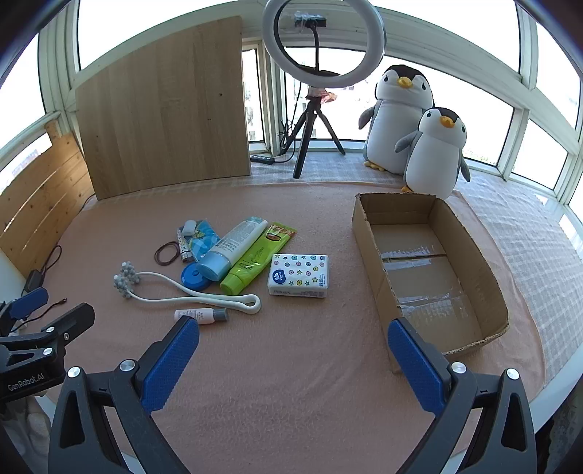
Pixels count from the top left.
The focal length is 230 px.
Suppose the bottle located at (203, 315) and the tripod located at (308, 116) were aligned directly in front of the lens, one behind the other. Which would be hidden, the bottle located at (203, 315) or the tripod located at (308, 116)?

The tripod

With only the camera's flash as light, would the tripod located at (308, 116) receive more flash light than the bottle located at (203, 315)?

No

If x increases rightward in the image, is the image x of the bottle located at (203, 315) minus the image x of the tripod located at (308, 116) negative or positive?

Negative

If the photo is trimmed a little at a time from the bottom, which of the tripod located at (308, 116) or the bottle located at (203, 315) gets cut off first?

The bottle

